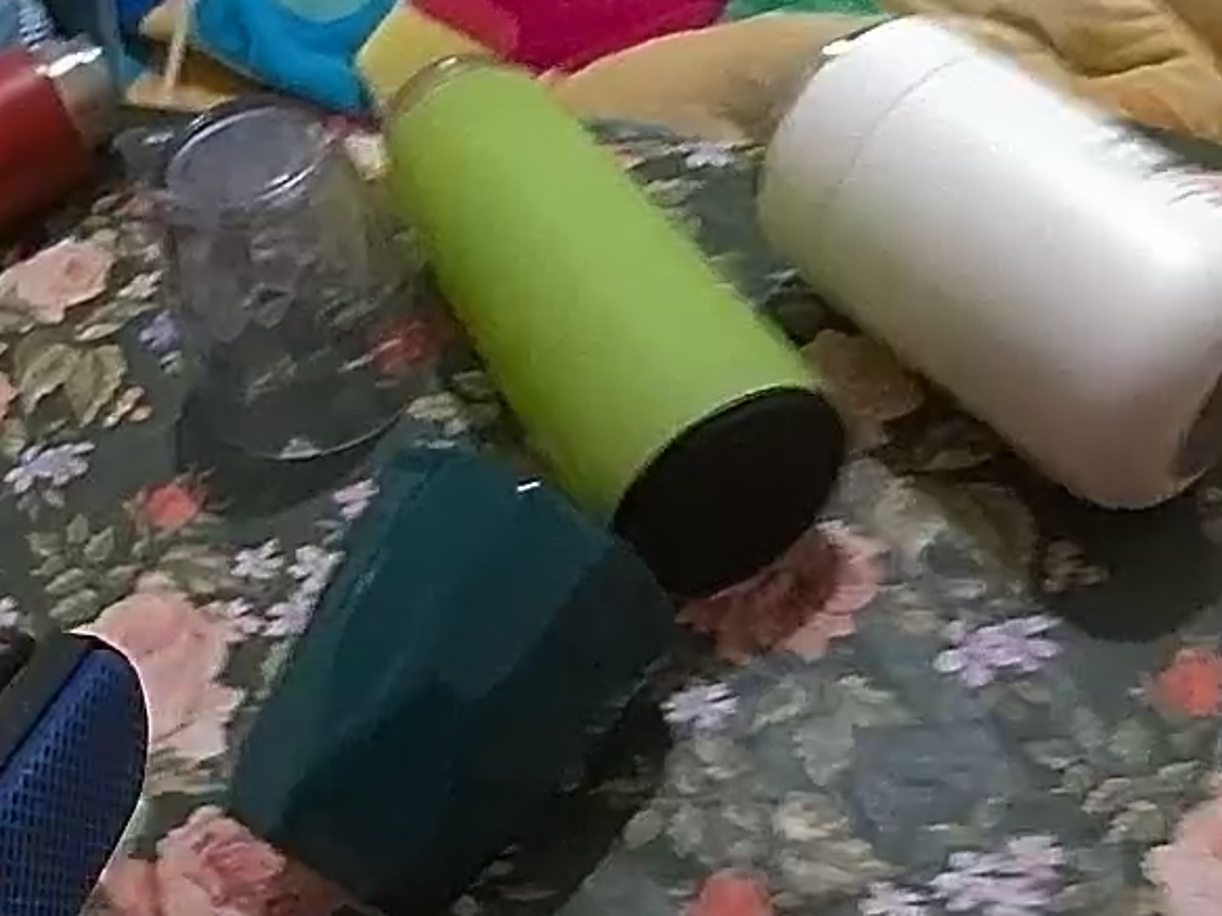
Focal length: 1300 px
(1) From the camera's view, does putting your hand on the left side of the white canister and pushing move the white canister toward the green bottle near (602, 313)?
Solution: no
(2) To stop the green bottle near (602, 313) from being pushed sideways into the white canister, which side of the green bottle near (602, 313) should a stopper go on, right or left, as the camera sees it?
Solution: right
